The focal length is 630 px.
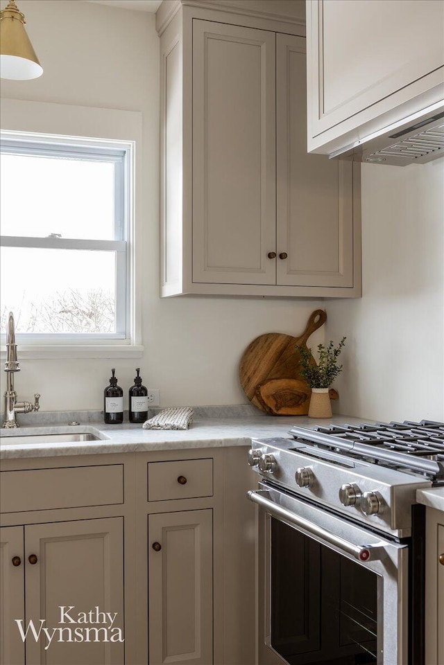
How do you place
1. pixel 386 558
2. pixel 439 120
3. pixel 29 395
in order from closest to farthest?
pixel 386 558
pixel 439 120
pixel 29 395

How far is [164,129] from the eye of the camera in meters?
2.67

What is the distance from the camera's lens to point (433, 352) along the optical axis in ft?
7.11

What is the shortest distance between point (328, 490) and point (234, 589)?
2.44ft

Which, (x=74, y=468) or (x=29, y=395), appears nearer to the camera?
(x=74, y=468)

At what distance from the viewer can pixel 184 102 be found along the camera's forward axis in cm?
241

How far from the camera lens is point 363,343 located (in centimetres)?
261

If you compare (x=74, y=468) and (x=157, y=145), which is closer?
(x=74, y=468)

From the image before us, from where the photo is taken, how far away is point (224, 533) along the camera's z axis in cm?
212

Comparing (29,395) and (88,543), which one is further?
(29,395)

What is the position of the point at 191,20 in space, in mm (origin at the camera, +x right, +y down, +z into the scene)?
(-116, -1198, 2410)

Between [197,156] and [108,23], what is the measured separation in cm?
78

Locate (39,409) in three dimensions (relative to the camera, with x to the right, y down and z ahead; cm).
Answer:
(-73, 31, 252)

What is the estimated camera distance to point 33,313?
2586mm

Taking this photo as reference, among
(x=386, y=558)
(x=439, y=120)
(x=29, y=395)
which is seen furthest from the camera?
(x=29, y=395)

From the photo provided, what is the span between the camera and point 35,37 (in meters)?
2.56

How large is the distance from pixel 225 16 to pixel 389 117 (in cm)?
106

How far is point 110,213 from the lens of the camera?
273 cm

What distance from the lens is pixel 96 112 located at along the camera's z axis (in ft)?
8.58

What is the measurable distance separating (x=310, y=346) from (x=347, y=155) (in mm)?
1075

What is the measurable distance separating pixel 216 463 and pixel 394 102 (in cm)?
124

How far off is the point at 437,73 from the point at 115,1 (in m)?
1.64

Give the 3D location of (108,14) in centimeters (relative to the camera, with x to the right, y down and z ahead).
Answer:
(-48, -135, 266)
